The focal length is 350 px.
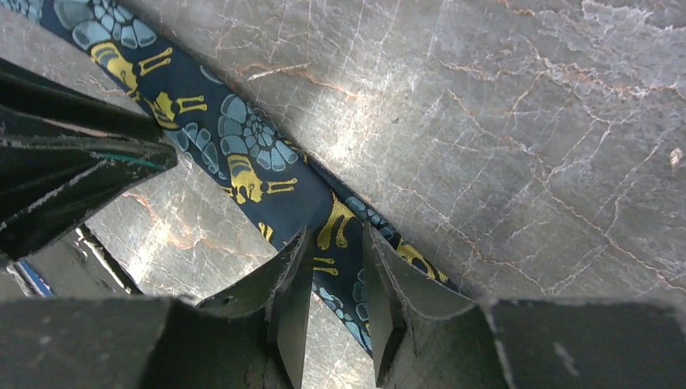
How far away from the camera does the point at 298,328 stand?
10.4 cm

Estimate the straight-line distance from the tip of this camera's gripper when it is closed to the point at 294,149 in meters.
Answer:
0.044

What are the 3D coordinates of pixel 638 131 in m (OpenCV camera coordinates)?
(0.101, -0.022, 0.118)

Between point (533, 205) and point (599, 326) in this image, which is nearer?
point (599, 326)

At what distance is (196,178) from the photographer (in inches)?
7.46

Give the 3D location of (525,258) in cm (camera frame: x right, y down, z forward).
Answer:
(7.2, 2.5, 13.5)

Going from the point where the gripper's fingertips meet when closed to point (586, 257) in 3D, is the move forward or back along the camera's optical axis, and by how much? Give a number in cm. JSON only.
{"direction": "back", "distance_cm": 2.2}

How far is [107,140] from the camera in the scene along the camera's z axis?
0.486 ft

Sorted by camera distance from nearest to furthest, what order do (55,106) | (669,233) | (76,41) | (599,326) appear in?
1. (599,326)
2. (669,233)
3. (55,106)
4. (76,41)

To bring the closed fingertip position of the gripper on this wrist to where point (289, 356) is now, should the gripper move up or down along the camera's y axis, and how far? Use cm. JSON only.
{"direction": "down", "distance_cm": 2.3}

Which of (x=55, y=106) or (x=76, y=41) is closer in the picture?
(x=55, y=106)

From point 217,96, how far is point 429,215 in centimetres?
11.4

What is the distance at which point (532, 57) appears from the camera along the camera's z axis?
0.127 meters

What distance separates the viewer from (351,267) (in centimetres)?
15.2

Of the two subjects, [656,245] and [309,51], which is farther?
[309,51]

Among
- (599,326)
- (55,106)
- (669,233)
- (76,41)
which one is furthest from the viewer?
(76,41)

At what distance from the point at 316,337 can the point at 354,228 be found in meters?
0.063

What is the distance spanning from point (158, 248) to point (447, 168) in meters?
0.169

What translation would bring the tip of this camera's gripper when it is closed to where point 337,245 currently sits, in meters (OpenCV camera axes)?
(0.000, 0.005, 0.004)

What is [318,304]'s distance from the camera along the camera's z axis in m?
0.171

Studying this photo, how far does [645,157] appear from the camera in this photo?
0.118 meters

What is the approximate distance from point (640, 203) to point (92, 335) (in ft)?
0.507

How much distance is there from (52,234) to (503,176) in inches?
7.51

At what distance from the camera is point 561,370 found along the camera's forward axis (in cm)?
3.0

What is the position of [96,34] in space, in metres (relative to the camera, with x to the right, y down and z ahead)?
(-0.127, -0.084, 0.180)

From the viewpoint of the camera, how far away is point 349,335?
0.167 m

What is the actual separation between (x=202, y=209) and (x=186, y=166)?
0.025m
